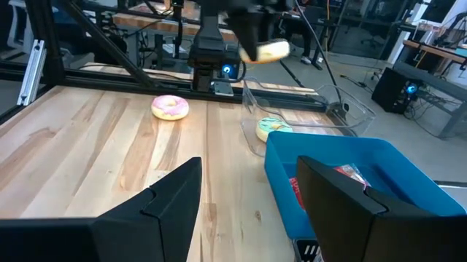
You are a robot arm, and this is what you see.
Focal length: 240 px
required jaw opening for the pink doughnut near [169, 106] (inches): 3.2
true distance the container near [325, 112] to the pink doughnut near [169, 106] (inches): 17.6
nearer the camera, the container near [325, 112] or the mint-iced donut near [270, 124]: mint-iced donut
